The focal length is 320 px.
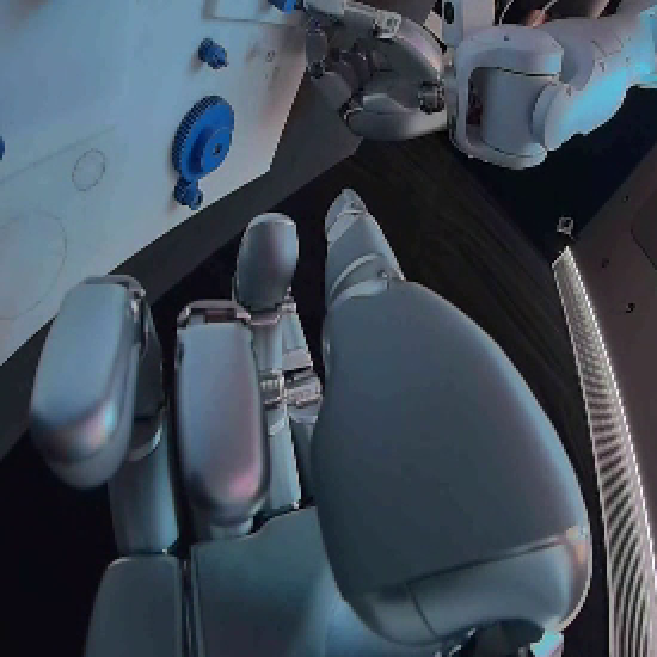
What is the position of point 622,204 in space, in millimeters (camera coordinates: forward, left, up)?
(1908, -2452, 826)

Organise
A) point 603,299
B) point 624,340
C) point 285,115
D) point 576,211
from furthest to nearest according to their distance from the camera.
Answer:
point 576,211 > point 603,299 > point 624,340 > point 285,115

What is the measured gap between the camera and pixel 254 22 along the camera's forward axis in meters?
0.198

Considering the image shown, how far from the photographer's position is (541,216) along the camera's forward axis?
92.49 inches

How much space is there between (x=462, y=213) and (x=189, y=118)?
1941 millimetres

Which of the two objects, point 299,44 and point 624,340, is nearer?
point 299,44

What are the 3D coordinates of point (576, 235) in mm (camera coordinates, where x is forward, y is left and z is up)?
(2326, -2246, 670)

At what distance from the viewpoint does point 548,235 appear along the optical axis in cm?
239.9

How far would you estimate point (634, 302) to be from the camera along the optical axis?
1.467m

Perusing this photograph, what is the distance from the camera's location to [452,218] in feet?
5.642

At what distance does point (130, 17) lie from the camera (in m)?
0.114

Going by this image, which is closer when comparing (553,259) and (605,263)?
(605,263)

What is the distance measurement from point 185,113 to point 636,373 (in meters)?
2.119

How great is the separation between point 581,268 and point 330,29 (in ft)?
9.208

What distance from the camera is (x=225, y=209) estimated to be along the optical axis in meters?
0.367

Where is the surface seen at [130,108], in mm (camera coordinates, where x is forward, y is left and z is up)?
(158, 123, 105)

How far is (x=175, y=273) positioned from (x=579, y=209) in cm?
315.0

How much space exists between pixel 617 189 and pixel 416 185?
2.129 meters

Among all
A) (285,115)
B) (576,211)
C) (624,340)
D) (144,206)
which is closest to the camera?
(144,206)

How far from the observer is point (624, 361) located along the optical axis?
1378 mm

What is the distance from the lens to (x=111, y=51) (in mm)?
117

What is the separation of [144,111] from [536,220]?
2.999 metres

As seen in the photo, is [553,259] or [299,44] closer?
[299,44]
